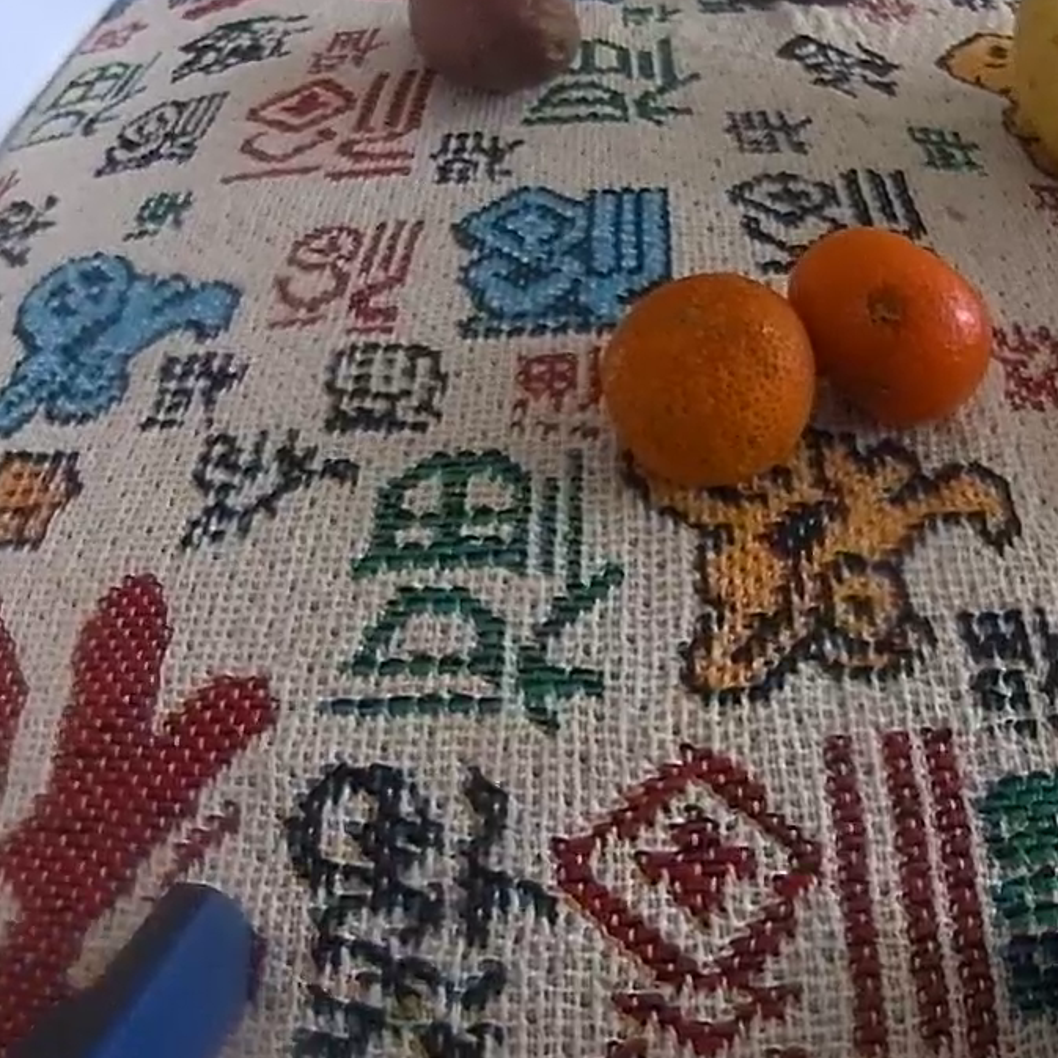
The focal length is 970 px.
Input: Width of the orange at (711, 378) please. In centimeters, please.
Output: 3.1 centimetres
Input: Tell me how far into the scene the orange at (711, 378) sits, measured from the camera. In centimeters, please.
Output: 13.1 centimetres
